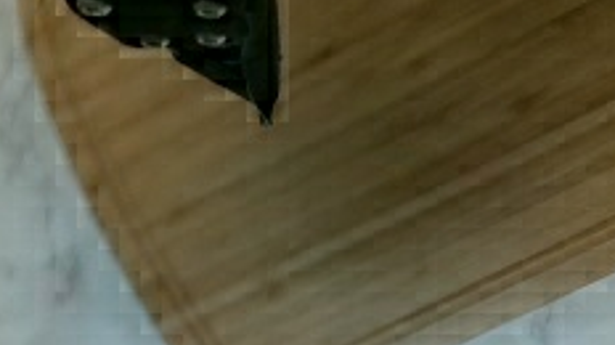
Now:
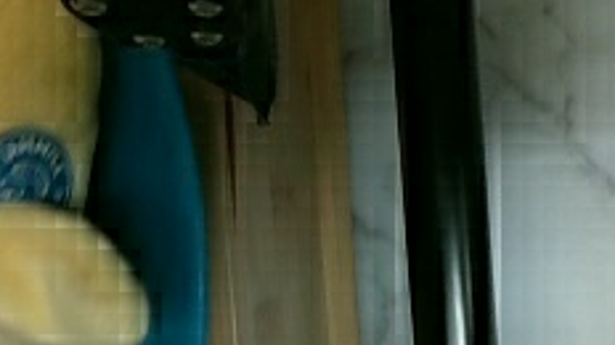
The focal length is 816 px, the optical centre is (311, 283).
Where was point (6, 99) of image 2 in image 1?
out of view
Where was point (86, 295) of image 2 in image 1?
out of view
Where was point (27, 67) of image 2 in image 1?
out of view
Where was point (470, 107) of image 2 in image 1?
out of view
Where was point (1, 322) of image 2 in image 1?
out of view
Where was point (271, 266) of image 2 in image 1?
out of view
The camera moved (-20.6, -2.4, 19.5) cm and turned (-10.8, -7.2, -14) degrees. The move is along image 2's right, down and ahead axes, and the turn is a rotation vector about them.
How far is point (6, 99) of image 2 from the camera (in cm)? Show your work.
Match in image 1: out of view, so can't triangulate
Estimated depth ≈ 14.8 cm
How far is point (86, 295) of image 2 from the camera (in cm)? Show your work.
Match in image 1: out of view, so can't triangulate
Estimated depth ≈ 13.3 cm
